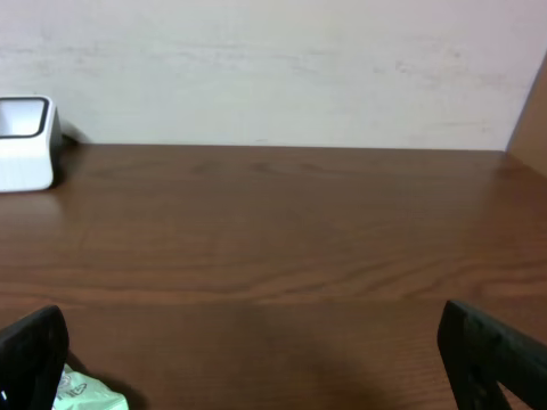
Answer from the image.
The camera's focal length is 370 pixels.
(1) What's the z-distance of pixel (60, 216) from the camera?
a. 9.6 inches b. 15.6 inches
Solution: b
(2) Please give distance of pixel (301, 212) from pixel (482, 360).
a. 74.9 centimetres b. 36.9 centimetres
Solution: b
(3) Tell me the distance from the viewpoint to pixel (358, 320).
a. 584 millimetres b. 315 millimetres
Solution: b
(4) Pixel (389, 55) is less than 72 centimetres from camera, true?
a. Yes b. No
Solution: a
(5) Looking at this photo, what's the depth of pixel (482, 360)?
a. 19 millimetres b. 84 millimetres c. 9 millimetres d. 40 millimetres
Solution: b
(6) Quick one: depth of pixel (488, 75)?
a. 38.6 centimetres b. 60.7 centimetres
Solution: b
